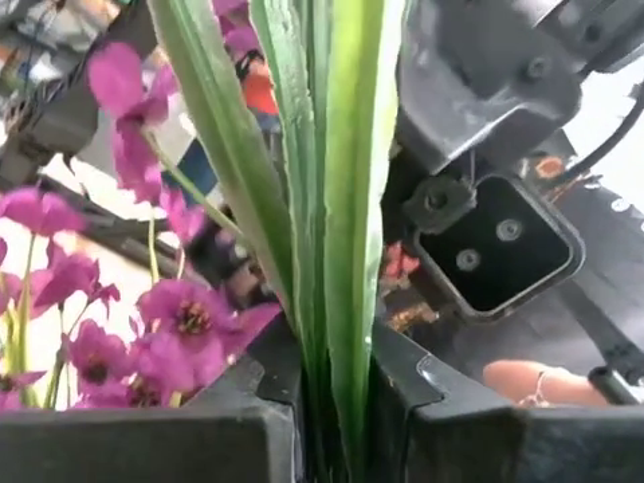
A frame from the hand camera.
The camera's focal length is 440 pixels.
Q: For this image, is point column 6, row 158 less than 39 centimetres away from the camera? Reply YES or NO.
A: NO
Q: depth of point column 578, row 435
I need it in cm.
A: approx. 4 centimetres
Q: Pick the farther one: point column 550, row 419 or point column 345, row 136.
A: point column 345, row 136
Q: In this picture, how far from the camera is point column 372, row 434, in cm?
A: approx. 7 centimetres
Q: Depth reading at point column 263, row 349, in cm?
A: approx. 8 centimetres
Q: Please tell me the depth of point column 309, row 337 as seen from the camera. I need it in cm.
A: approx. 8 centimetres
